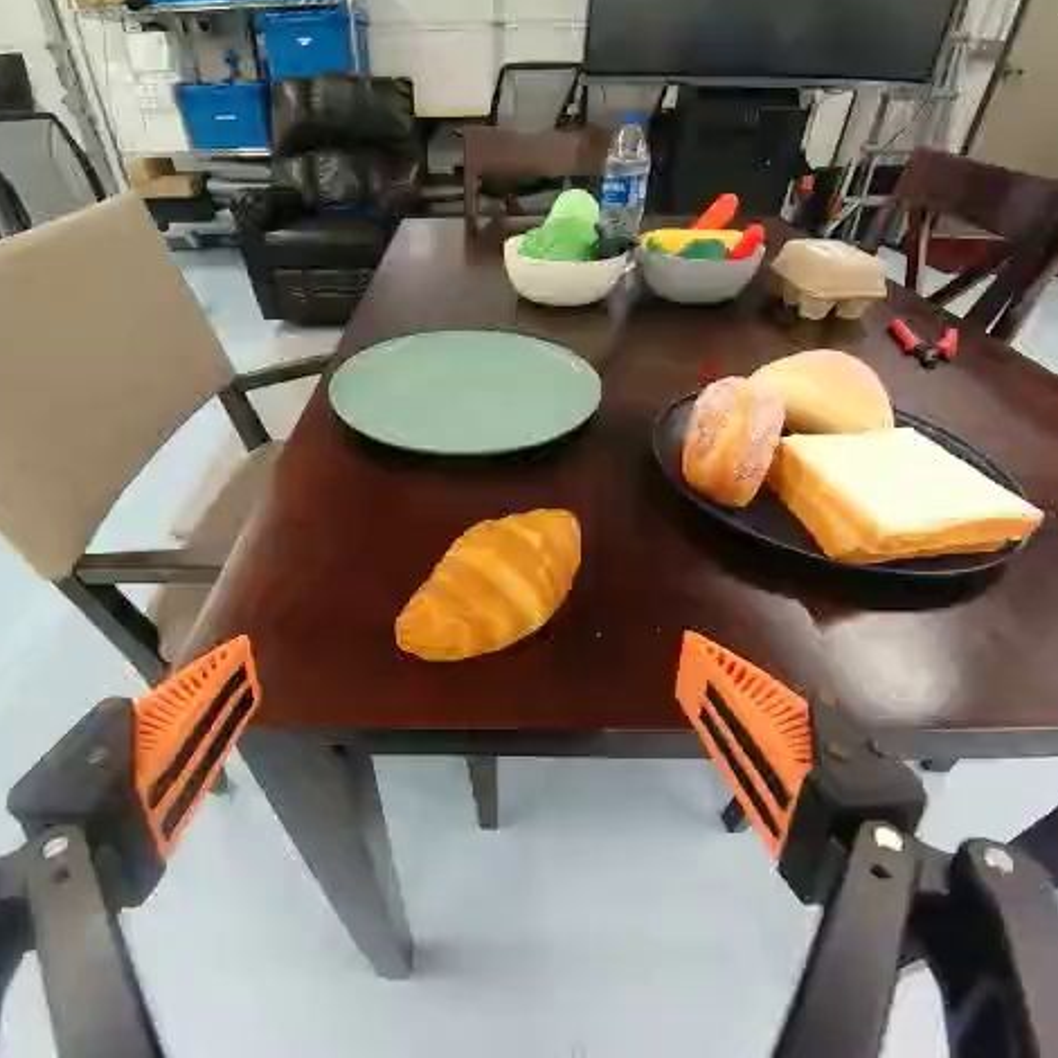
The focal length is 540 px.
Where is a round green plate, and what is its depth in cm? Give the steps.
Pixel: (467, 392)
Edge pixels: (327, 392), (599, 392)
Size in pixels = 599 - 327 = 272 px
Actual size ~ 25.4 cm
Depth = focal length * actual size / size in pixels = 540 * 25.4 / 272 = 50.4 cm
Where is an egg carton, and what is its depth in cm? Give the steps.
Pixel: (829, 280)
Edge pixels: (828, 241), (828, 316)
Size in pixels = 316 - 241 = 75 px
Actual size ~ 9.6 cm
Depth = focal length * actual size / size in pixels = 540 * 9.6 / 75 = 69.1 cm
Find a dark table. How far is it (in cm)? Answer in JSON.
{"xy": [624, 620], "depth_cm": 31.6}
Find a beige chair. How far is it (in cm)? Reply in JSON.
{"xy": [61, 361], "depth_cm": 54.5}
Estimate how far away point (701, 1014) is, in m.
0.713
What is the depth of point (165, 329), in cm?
70.1
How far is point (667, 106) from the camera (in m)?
2.897
